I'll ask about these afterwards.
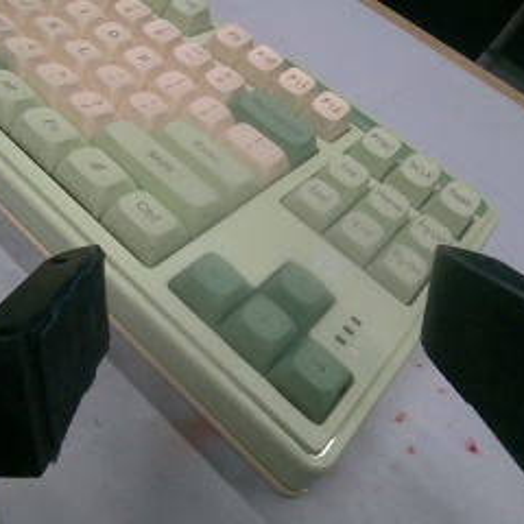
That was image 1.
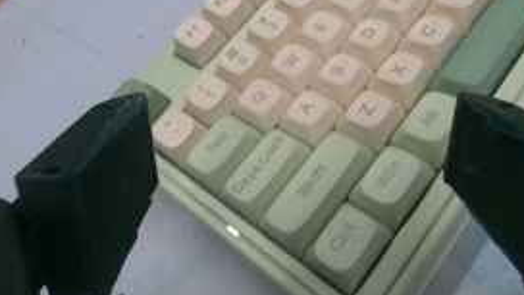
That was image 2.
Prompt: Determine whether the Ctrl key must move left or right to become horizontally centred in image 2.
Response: Left.

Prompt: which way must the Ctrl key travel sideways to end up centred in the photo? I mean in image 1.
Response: Right.

